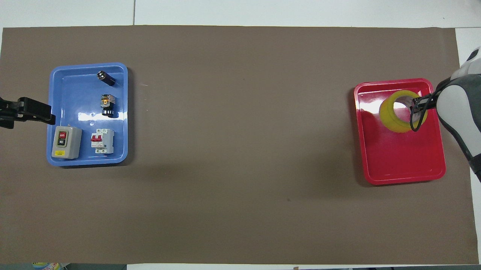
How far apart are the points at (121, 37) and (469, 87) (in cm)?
95.7
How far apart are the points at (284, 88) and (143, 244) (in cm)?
68.5
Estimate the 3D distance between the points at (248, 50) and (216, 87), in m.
0.170
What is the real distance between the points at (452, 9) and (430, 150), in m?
0.518
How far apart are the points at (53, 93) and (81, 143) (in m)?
0.193
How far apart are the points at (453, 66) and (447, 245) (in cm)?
59.3
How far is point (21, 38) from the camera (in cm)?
90.6
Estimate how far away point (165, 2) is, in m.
0.914
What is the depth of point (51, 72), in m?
0.875
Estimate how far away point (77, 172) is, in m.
0.843
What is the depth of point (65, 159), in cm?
80.1
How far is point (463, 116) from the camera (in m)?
0.440
